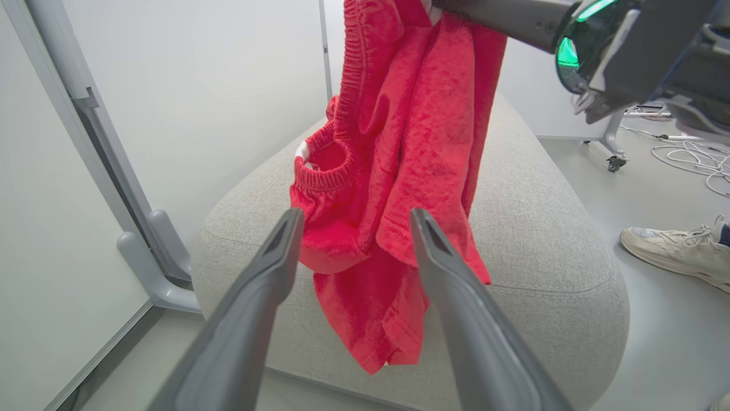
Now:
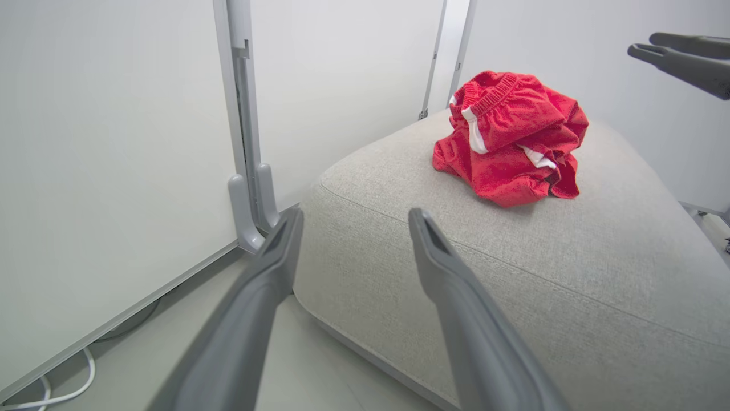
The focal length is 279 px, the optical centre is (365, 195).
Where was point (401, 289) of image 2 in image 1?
[304, 315]
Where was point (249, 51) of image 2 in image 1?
[96, 99]
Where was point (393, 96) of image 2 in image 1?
[292, 99]
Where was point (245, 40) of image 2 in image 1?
[87, 88]
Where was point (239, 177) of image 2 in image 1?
[129, 234]
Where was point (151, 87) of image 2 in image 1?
out of view
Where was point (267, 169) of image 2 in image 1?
[162, 215]
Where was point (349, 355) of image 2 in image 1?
[296, 379]
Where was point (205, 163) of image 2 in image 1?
[79, 233]
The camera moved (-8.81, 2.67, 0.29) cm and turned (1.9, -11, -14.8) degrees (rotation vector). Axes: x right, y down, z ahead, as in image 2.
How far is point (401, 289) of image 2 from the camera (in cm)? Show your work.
In image 1: (304, 315)
Lens distortion: small
Without the rotation = (304, 315) rotated by (-1.9, 11, 14.8) degrees = (328, 309)
Shift in x = 328 - 401 = -73 px
Pixels from centre = 328 - 365 = -37 px
Depth = (focal length × move right - pixels from centre × move ahead) / shift = (279 × (-8.81) - (-37) × 0.29) / (-73) = (-2457.99 - (-10.73)) / (-73) = -2447.26 / (-73) = 33.5 cm
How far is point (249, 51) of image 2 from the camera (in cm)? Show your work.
In image 1: (96, 99)
Lens distortion: too large to triangulate
Depth by eye ≈ 53.5 cm
